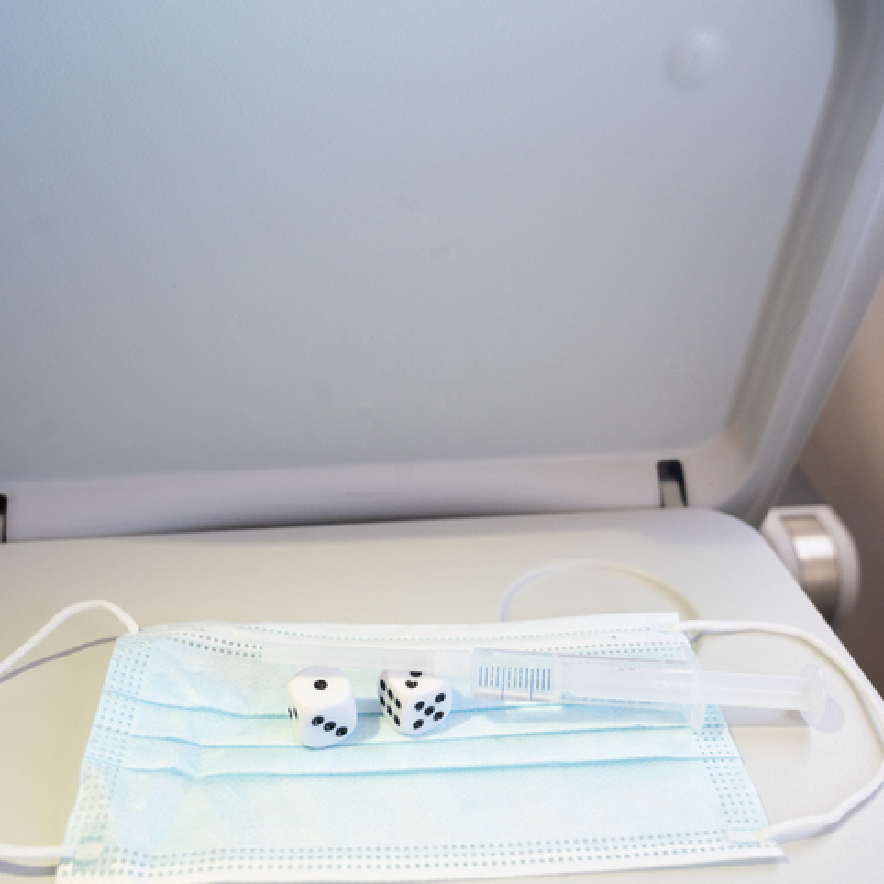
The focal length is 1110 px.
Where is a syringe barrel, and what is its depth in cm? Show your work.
Pixel: (591, 681)
Edges: (472, 670), (701, 692)
Apparent span = √((701 - 472)² + (692 - 670)²) = 230 px
Actual span ≈ 6.9 cm
Depth = focal length · actual span / apparent span = 1110 · 6.9 / 230 = 33.3 cm
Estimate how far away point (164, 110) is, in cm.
32.5
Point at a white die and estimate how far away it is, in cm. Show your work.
Pixel: (321, 707)
Edges: (314, 666), (329, 745)
Apparent span = √((329 - 314)² + (745 - 666)²) = 80 px
Actual span ≈ 2.2 cm
Depth = focal length · actual span / apparent span = 1110 · 2.2 / 80 = 30.5 cm
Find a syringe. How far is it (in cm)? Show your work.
Pixel: (576, 677)
Edges: (268, 650), (824, 699)
Apparent span = √((824 - 268)² + (699 - 650)²) = 558 px
Actual span ≈ 16.7 cm
Depth = focal length · actual span / apparent span = 1110 · 16.7 / 558 = 33.2 cm
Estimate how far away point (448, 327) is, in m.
0.378
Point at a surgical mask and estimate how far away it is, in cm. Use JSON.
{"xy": [386, 785], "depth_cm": 30.4}
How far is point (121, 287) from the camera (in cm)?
35.5
